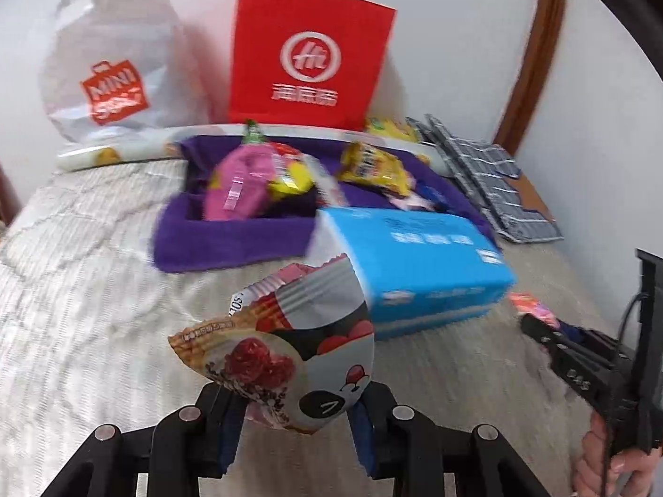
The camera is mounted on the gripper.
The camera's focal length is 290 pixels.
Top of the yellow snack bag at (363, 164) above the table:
0.063 metres
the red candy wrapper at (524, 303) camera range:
0.208 metres
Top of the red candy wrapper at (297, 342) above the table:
0.107 metres
